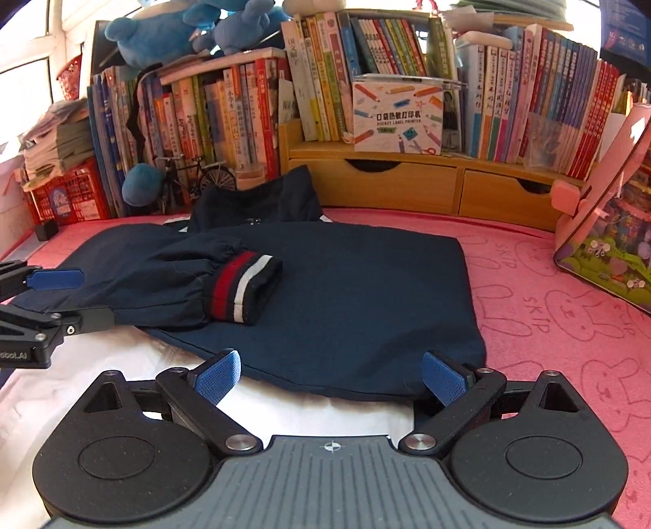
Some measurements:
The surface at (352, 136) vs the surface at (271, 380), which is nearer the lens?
the surface at (271, 380)
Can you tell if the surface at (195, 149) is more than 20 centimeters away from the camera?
yes
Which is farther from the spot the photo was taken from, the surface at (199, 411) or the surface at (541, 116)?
the surface at (541, 116)
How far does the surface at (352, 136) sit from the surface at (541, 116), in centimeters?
28.7 centimeters
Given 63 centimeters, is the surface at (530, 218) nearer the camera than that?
yes
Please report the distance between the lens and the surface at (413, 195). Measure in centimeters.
39.2 centimeters
